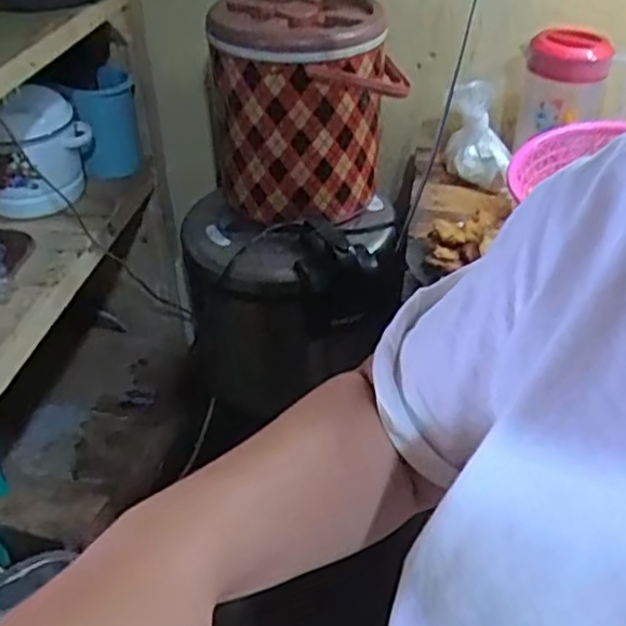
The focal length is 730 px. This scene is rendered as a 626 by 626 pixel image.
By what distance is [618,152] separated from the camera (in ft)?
0.84

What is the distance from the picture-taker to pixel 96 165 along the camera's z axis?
1299mm

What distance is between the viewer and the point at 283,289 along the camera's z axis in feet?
3.65

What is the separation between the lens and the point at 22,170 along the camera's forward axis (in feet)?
3.77

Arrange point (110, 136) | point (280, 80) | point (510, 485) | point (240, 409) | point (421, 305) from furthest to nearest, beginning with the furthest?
point (110, 136) > point (240, 409) > point (280, 80) > point (421, 305) > point (510, 485)

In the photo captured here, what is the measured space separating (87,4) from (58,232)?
355 mm

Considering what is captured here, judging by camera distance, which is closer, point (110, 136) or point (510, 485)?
point (510, 485)

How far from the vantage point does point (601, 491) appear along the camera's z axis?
0.747 ft

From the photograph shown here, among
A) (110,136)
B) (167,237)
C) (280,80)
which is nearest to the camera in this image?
(280,80)

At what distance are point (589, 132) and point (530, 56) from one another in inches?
6.29

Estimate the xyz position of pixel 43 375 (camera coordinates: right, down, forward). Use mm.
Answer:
(-547, 127, 1480)

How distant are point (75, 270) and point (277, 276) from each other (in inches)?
12.64

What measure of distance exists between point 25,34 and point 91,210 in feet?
1.18

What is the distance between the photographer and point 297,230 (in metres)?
1.15

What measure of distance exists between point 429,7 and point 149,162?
2.037 ft

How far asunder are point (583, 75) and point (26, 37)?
0.83 m

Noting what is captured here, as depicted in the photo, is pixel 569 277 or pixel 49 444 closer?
pixel 569 277

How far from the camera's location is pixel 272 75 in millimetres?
1051

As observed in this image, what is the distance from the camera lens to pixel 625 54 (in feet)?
4.00

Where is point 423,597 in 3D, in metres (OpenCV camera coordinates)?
(0.041, 0.106, 0.272)

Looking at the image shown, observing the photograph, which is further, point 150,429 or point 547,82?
point 150,429

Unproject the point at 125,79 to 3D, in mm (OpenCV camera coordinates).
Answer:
(-341, -426, 1325)

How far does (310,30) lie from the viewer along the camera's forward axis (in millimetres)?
1075
